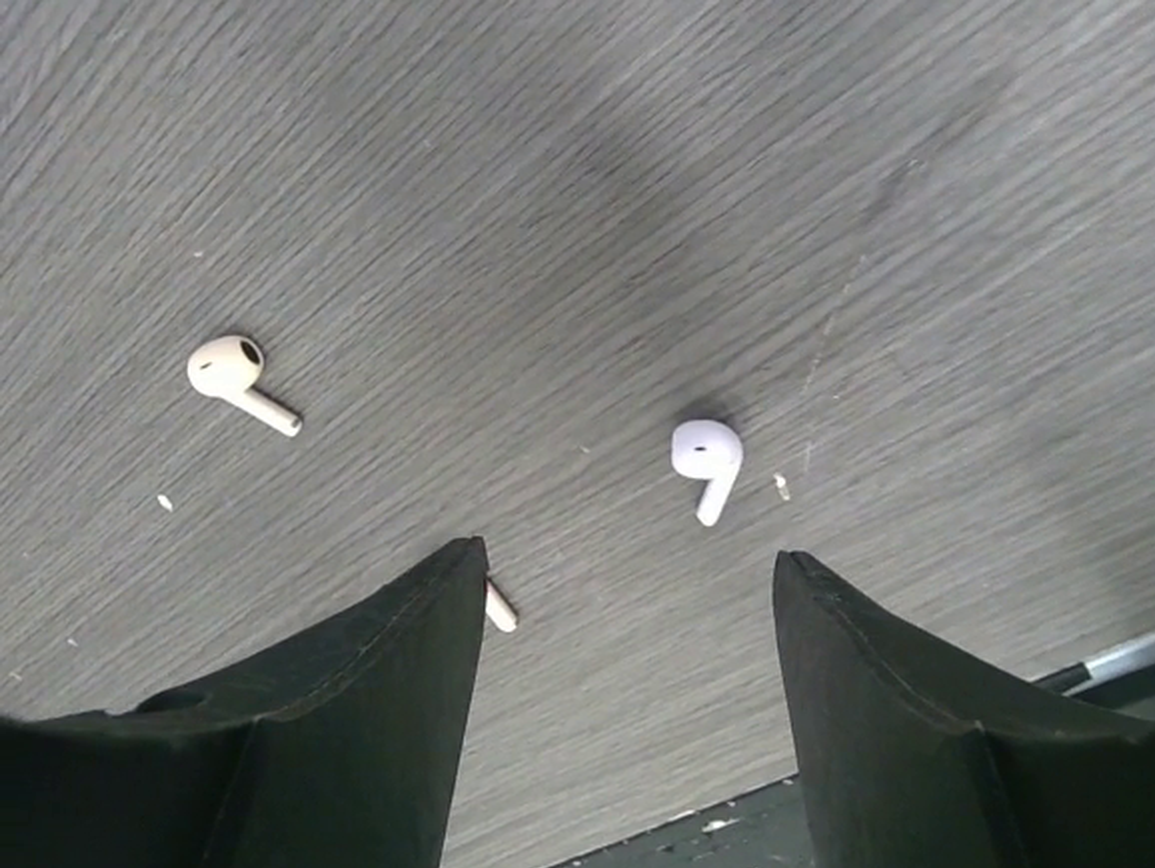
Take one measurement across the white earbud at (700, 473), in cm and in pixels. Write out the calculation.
Physical size ≈ 1.6 cm
Endpoints: (678, 473), (738, 473)
Size in pixels = 738 - 678 = 60 px
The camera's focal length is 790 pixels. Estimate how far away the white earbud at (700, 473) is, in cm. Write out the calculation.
Depth = focal length × physical size / size in pixels = 790 × 1.6 / 60 = 21.1 cm
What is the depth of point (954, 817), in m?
0.064
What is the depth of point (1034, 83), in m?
0.161
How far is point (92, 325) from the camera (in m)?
0.212
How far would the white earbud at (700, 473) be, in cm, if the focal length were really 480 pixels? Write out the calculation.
Depth = focal length × physical size / size in pixels = 480 × 1.6 / 60 = 12.8 cm
